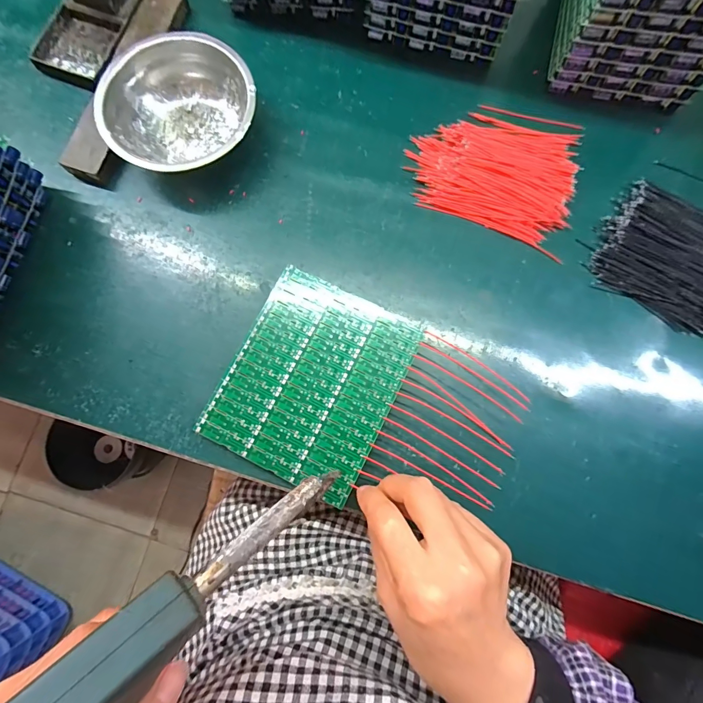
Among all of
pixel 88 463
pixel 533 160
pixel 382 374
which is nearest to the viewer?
pixel 382 374

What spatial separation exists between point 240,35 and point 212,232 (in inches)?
8.09

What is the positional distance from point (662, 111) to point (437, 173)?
0.217m

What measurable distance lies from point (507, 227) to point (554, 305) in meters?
0.077

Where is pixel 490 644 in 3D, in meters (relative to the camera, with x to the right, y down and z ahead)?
(0.077, 0.162, 0.207)

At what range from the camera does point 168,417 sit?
297mm

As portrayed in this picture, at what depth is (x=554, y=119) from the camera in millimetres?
346

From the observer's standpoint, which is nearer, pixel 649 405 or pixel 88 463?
pixel 649 405

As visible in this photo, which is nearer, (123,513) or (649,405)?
(649,405)

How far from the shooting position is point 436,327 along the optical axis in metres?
0.309

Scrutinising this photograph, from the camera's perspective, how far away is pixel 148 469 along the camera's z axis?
87.1cm

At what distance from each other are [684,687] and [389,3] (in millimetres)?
726

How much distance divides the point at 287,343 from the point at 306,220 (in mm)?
113

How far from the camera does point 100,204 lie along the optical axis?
33.1cm

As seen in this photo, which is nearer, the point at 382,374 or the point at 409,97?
the point at 382,374

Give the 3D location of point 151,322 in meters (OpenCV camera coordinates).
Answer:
(-0.167, -0.024, 0.311)

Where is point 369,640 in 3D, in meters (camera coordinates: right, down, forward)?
(0.013, 0.214, 0.277)

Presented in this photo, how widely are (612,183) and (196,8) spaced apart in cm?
42.6

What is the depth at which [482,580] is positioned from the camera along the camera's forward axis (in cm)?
19.9

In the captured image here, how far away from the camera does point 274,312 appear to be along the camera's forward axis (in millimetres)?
300

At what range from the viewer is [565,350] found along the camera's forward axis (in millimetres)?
302

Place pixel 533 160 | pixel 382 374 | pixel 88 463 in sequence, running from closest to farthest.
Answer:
pixel 382 374, pixel 533 160, pixel 88 463

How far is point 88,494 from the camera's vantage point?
946 mm
